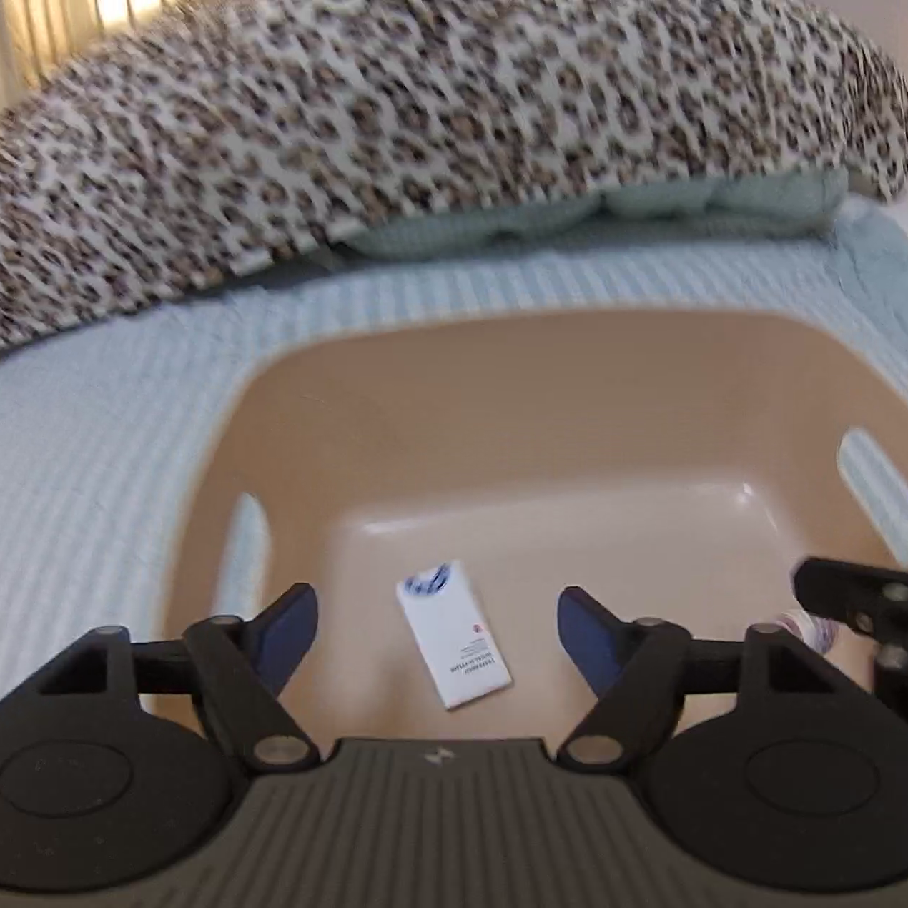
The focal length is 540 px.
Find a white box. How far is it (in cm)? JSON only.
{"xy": [454, 641], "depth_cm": 23.5}
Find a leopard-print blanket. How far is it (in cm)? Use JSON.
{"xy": [410, 143], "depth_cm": 41.6}
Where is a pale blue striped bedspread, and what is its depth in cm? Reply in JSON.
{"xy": [31, 500], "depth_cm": 31.4}
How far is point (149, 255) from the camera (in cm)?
44.8
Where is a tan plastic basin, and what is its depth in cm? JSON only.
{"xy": [509, 401], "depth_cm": 25.6}
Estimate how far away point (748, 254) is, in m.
0.50
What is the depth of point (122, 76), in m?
0.38
